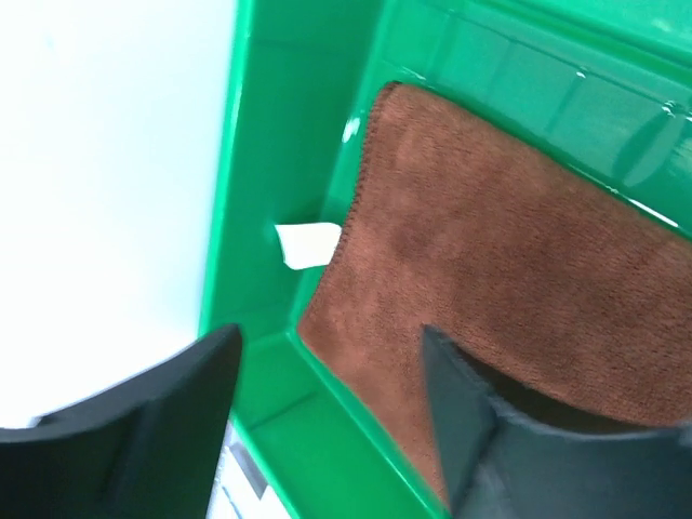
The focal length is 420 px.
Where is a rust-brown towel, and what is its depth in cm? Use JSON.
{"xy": [471, 238], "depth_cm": 15.4}
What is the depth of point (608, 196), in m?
0.125
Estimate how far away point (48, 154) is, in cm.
14.7
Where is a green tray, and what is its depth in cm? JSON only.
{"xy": [585, 78], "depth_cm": 12.6}
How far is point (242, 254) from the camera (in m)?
0.210
